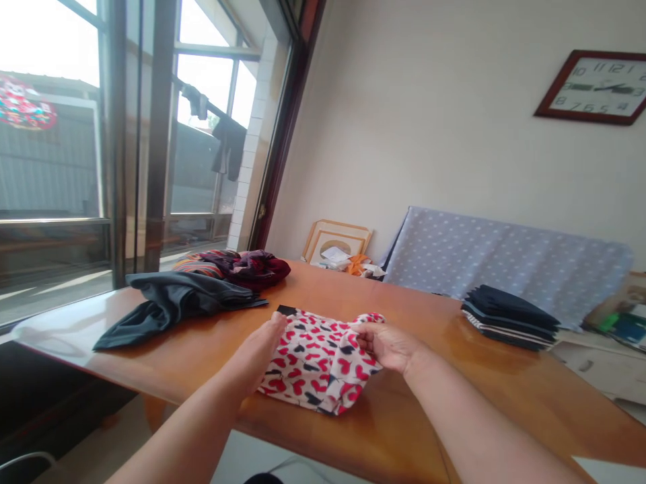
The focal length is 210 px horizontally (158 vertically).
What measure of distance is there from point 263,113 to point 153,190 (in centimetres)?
103.8

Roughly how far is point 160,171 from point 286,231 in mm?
1126

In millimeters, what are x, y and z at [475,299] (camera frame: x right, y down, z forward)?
(514, 260, 731)

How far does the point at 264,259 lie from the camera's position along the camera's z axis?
2.438 ft

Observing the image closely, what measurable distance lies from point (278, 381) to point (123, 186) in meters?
0.885

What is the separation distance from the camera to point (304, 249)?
6.036 ft

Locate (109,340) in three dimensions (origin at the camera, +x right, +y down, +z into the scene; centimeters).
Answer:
(-38.4, 23.5, 36.6)

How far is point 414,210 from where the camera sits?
1.411 metres

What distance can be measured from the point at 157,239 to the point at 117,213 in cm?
16.4

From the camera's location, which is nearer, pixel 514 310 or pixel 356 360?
pixel 356 360

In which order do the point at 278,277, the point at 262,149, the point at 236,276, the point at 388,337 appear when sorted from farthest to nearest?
the point at 262,149
the point at 278,277
the point at 236,276
the point at 388,337

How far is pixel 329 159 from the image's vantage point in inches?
62.35

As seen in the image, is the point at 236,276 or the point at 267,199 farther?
the point at 267,199

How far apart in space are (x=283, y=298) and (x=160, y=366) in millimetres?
361

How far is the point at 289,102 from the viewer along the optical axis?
132.4cm

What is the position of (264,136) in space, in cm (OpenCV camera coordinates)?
(-37.3, -88.0, 137.6)

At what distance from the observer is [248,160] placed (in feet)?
4.867

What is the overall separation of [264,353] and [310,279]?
0.586 meters

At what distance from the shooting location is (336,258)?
162.6 cm

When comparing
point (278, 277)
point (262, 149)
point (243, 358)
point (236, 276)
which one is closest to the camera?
point (243, 358)

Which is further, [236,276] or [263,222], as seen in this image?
[263,222]

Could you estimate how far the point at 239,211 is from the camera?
5.426 feet

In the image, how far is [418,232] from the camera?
1459mm
